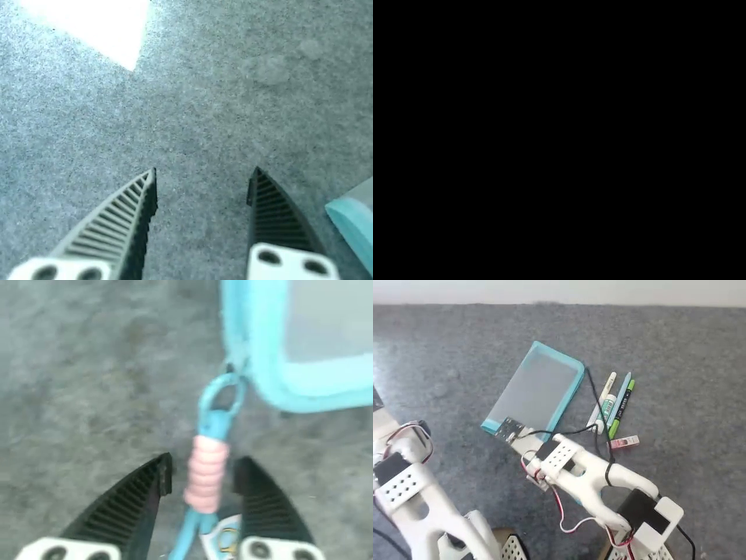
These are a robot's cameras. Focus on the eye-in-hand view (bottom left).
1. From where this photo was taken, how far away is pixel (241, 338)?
Approximately 97 millimetres.
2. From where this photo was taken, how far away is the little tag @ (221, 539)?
Approximately 130 millimetres.
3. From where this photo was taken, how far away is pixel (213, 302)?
Approximately 96 millimetres.
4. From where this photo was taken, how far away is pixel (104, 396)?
Approximately 108 millimetres.
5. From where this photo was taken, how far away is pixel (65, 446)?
Approximately 115 millimetres.
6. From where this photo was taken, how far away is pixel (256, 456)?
Approximately 117 millimetres.
